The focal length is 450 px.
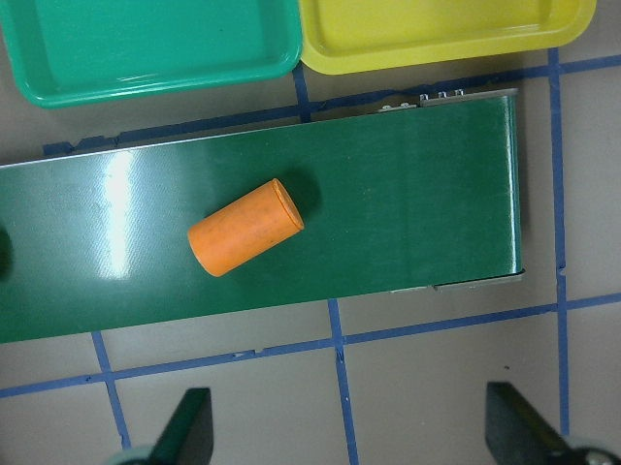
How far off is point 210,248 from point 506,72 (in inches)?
12.41

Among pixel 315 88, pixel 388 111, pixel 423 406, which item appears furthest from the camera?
pixel 423 406

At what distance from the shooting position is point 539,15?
1.336 feet

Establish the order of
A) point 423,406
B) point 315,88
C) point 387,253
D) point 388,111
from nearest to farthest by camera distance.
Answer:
1. point 388,111
2. point 387,253
3. point 315,88
4. point 423,406

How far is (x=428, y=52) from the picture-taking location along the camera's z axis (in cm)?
38.8

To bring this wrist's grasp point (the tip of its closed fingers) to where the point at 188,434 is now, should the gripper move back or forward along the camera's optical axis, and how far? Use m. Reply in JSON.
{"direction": "back", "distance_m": 0.040}

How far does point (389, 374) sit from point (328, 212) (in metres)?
0.214

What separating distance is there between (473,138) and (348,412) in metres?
0.316

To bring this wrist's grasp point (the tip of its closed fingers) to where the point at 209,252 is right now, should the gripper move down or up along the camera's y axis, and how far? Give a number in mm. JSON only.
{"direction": "up", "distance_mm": 42}

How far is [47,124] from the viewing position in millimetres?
420

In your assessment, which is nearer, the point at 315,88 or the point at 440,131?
the point at 440,131

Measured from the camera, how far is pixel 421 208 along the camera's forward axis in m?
0.374

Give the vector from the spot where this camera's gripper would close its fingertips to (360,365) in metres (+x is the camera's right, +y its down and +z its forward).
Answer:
(0.039, 0.085, 0.323)

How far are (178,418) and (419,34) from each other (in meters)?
0.392

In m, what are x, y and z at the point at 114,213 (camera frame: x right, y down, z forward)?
(-0.162, -0.016, 0.371)

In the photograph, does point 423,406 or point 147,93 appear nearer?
point 147,93

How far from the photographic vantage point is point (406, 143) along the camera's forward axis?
0.363 meters

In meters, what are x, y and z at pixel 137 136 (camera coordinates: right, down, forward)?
(-0.165, -0.091, 0.424)

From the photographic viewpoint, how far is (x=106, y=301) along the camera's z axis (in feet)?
1.262

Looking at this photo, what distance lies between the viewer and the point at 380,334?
0.475 metres

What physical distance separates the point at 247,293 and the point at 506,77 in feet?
1.016

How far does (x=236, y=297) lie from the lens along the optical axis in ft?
1.271

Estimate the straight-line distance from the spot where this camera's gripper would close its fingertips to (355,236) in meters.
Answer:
0.226

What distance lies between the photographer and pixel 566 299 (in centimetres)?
47.3

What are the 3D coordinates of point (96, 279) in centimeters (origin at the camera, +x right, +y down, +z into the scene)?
(-18.2, 4.0, 38.1)

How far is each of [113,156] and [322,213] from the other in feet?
0.572

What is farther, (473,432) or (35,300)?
(473,432)
